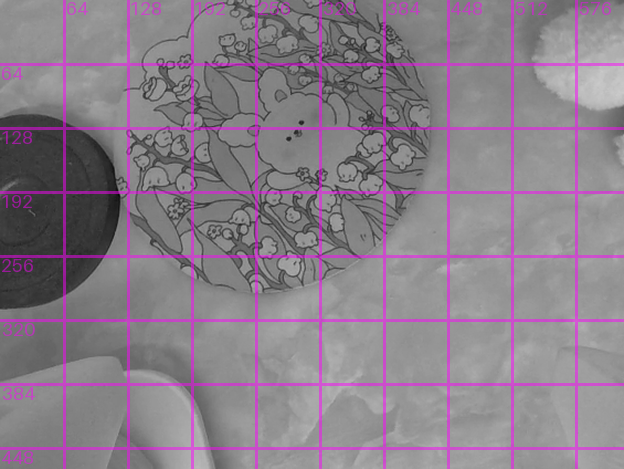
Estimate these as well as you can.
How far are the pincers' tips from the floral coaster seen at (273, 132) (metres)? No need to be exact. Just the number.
0.17
